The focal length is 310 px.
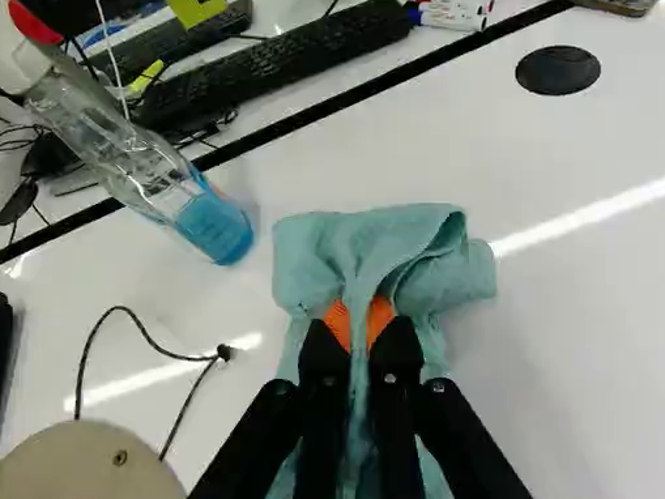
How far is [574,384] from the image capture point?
21.4 cm

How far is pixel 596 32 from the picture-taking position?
14.23 inches

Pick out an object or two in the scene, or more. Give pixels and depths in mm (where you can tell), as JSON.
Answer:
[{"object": "towel", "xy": [378, 243]}, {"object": "keyboard", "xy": [272, 60], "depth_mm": 483}, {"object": "spray bottle", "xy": [156, 171], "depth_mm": 268}, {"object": "loose cable", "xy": [143, 329]}]

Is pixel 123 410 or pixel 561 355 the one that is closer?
pixel 561 355

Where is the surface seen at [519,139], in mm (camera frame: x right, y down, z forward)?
(205, -121, 327)

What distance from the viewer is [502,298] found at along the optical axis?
0.259m

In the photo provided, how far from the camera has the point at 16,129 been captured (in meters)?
0.582

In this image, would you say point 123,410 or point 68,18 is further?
point 68,18

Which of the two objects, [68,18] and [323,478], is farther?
[68,18]

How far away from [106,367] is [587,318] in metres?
0.475

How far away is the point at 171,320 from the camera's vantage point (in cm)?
35.8

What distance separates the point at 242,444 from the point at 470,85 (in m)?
0.442

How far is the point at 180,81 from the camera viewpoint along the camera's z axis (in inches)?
21.00

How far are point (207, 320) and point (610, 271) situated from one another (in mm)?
384

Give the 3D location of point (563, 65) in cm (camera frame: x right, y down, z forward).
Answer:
(27.7, -22.0, 35.1)

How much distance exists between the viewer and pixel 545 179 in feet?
0.971

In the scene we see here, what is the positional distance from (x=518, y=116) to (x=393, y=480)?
386 millimetres

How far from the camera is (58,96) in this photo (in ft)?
0.731
